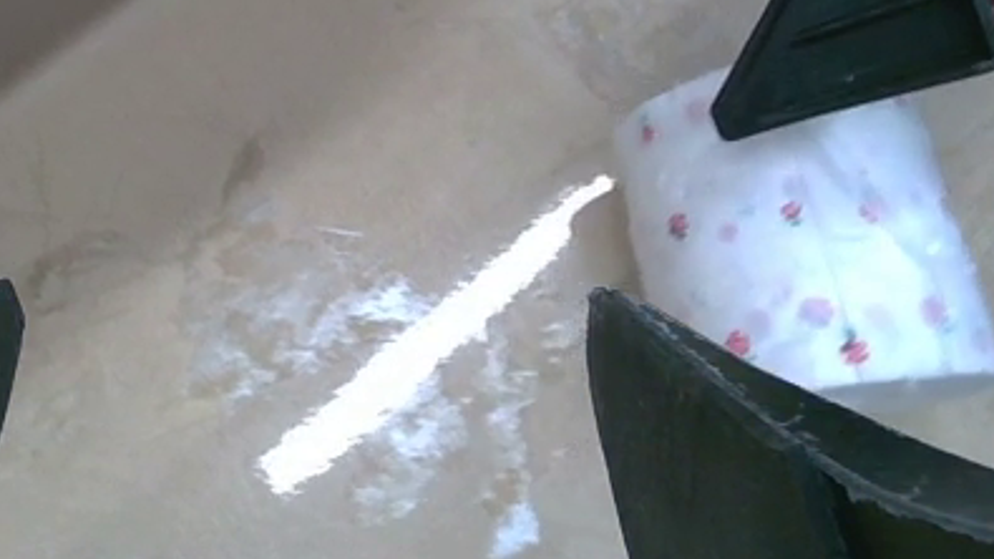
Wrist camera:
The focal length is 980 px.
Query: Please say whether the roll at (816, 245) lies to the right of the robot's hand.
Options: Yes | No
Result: Yes
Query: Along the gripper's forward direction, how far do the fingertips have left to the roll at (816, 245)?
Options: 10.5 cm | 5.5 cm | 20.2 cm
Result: 10.5 cm
